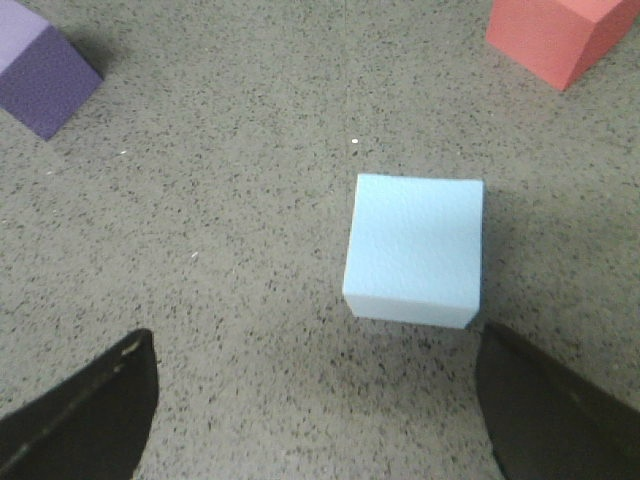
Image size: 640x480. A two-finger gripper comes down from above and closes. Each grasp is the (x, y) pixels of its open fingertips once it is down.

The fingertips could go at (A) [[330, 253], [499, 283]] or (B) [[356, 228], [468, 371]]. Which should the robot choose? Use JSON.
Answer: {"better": "A", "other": "finger_hits_object"}

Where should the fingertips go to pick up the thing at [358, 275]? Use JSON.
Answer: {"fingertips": [[334, 248], [497, 264]]}

